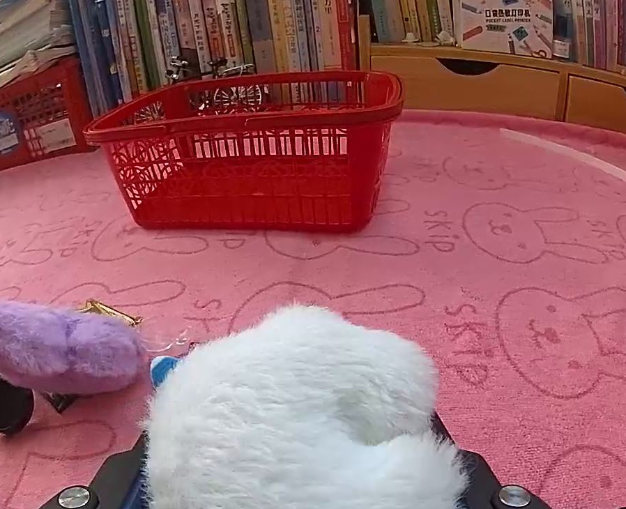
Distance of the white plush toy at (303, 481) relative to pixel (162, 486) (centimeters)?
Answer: 3.0
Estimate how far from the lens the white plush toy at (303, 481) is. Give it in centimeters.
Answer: 6.7
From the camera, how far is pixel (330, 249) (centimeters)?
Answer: 26.8
